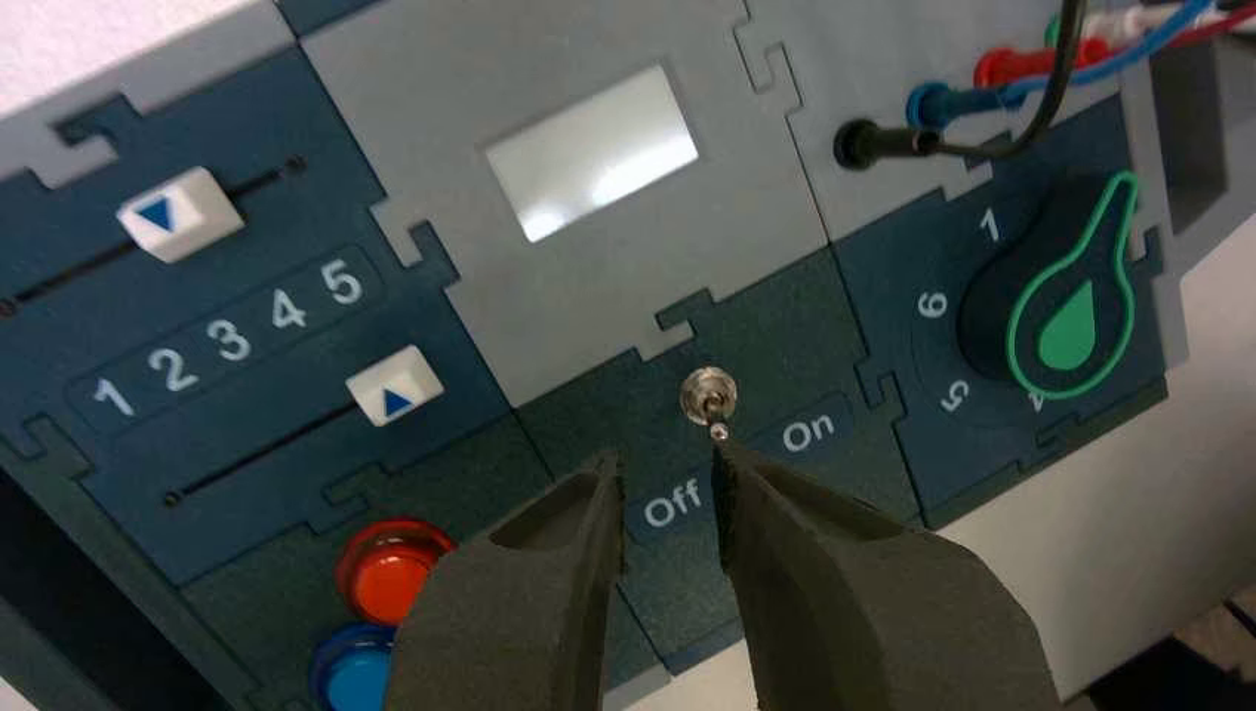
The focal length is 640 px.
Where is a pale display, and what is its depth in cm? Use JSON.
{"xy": [590, 147], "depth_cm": 15.9}
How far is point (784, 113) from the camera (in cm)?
16.6
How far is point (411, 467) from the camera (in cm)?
17.2
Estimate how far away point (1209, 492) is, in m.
0.356
